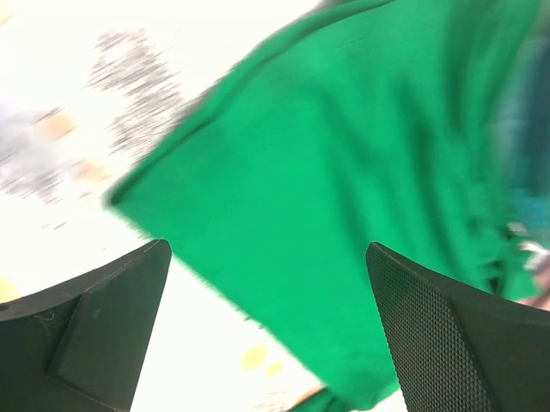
1. left or right to line up w/ the green fabric at (342, 141)? Format: JSON
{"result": "right"}
